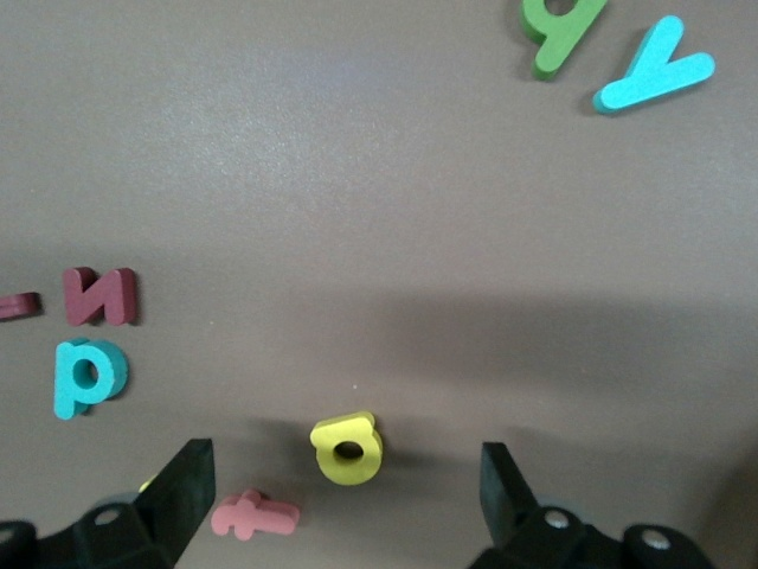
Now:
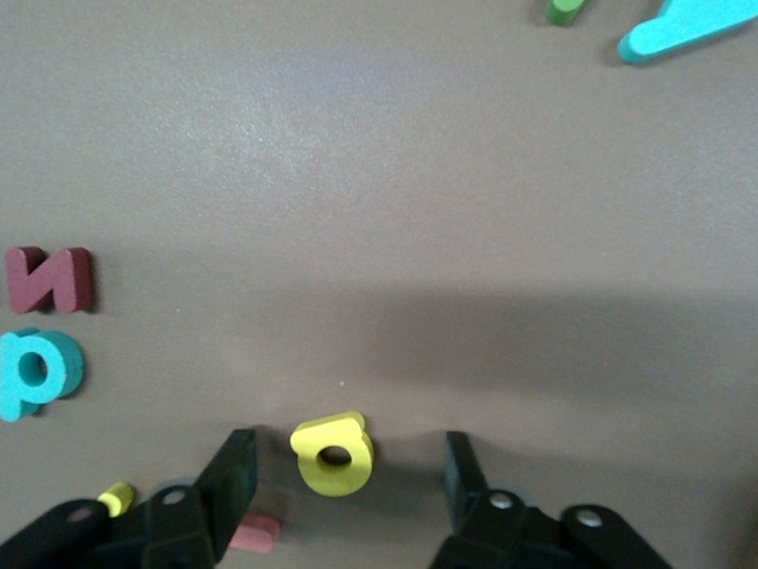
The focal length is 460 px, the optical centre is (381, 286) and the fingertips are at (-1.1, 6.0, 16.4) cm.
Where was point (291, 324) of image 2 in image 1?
[311, 334]
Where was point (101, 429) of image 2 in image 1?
[142, 427]
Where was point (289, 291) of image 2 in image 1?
[309, 305]
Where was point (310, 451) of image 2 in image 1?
[328, 445]
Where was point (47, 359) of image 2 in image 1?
[98, 365]
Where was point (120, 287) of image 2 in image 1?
[160, 302]
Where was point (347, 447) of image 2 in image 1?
[359, 442]
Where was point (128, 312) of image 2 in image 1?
[167, 324]
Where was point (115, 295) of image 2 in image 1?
[156, 309]
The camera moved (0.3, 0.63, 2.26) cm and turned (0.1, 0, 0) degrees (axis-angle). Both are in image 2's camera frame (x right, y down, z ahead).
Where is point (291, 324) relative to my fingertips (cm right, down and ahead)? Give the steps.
Match in image 1: (311, 334)
Lens distortion: small
Without the rotation = (311, 334) rotated by (-0.1, 0, 0) degrees = (311, 335)
Disparity in x = 311 − 291 = 20 px
Pixels from centre = 311 − 381 = -70 px
Depth = (focal length × move right − pixels from centre × move ahead) ÷ disparity = (460 × 0.3 − (-70) × 2.26) ÷ 20 = (138 − (-158.2)) ÷ 20 = 296.2 ÷ 20 = 14.8 cm
Right of the camera = (x − centre x) × depth ÷ focal length = (291 − 381) × 14.8 ÷ 460 = -2.9 cm
Down from the camera = (y − centre y) × depth ÷ focal length = (324 − 286) × 14.8 ÷ 460 = 1.2 cm
From the fingertips = (right, down, depth) − fingertips = (-2.9, 1.2, 14.8) − (-1.1, 6.0, 16.4) = (-1.8, -4.8, -1.6) cm
If I closed now, would that point be between the fingertips? no
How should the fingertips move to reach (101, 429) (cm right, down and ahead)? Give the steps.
Match in image 1: (142, 427)
Lens distortion: small
Without the rotation = (142, 427) rotated by (-0.1, 0, 0) degrees = (142, 428)
Disparity in x = 142 − 101 = 41 px
Pixels from centre = 142 − 381 = -239 px
Depth = (focal length × move right − pixels from centre × move ahead) ÷ disparity = (460 × 0.3 − (-239) × 2.26) ÷ 41 = (138 − (-540.14)) ÷ 41 = 678.14 ÷ 41 = 16.5 cm
Right of the camera ≈ -10.2 cm
Down from the camera ≈ 5.2 cm
From the fingertips = (right, down, depth) − fingertips = (-10.2, 5.2, 16.5) − (-1.1, 6.0, 16.4) = (-9.1, -0.8, 0.1) cm
If I closed now, would that point be between the fingertips? no
